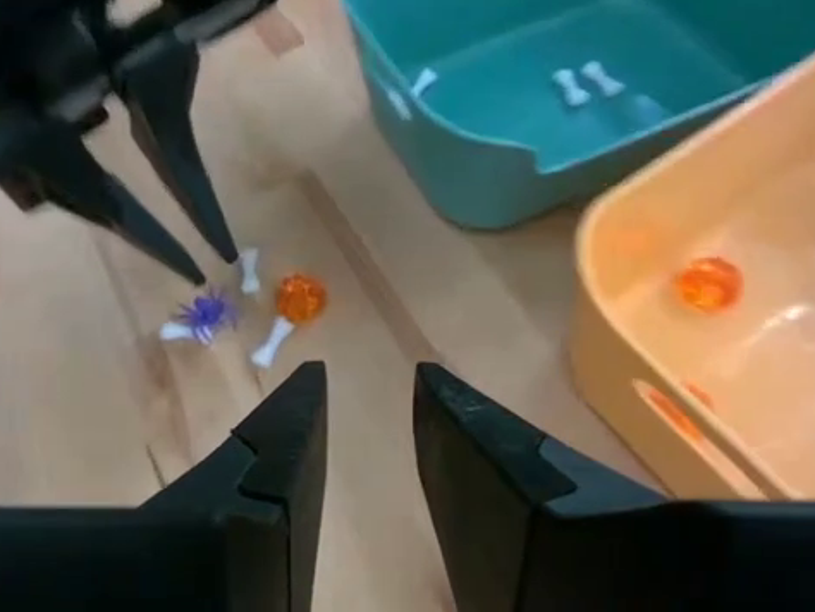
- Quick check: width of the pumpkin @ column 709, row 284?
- 26 mm
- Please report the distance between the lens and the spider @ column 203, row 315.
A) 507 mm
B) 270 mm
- B
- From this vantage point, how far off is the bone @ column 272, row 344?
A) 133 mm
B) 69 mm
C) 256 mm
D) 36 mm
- C
